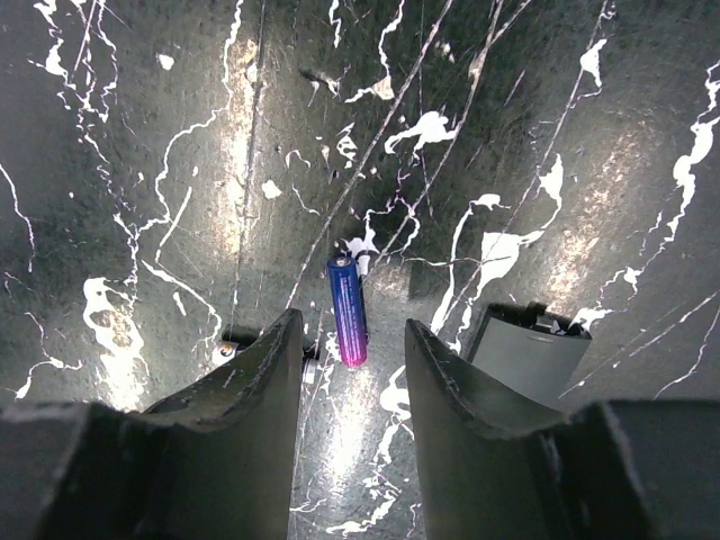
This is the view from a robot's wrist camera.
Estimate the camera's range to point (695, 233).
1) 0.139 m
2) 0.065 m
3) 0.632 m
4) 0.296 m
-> 1
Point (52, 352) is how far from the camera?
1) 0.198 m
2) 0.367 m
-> 1
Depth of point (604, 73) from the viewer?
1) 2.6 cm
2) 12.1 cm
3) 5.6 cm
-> 2
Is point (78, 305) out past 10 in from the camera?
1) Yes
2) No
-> 2
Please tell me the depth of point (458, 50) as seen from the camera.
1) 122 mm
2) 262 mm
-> 1
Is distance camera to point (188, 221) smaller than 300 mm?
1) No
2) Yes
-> 2
